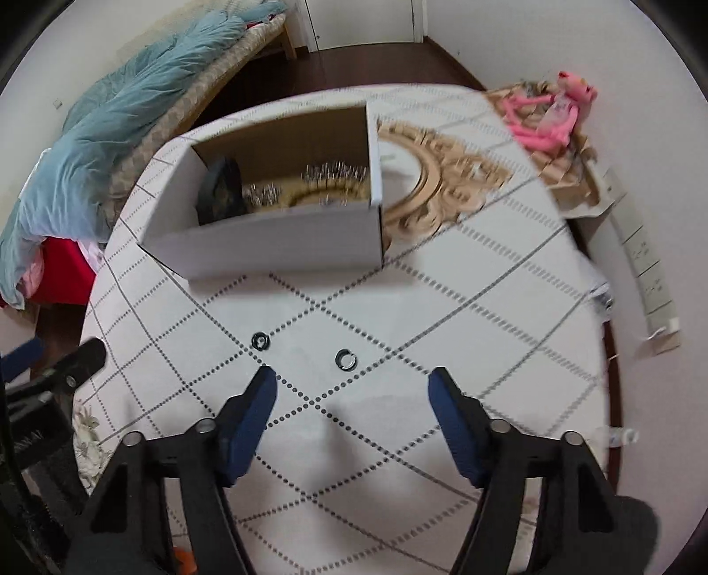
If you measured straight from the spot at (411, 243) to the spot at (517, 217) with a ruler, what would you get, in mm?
I get 104 mm.
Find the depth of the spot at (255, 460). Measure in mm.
Maybe 158 mm.
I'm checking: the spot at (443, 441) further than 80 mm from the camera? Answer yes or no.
yes
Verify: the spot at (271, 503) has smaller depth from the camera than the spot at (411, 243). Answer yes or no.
yes
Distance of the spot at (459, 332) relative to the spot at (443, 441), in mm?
It's about 73 mm.
